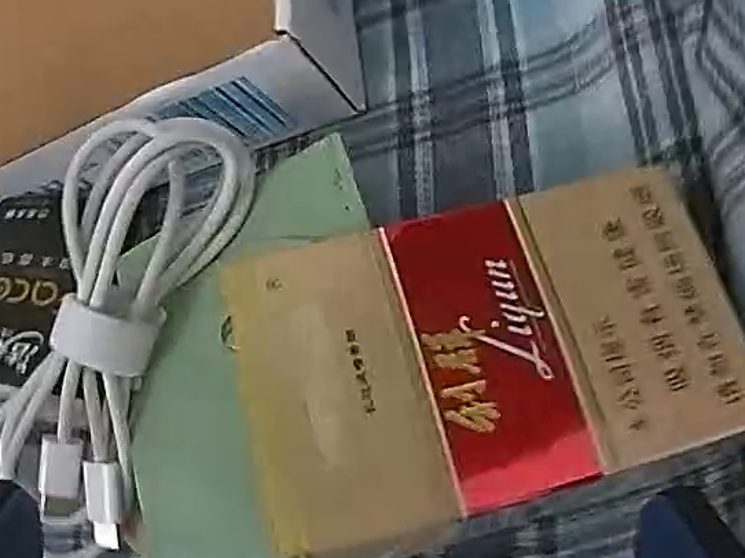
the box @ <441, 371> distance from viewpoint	0.14 m
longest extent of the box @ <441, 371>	0.09 m
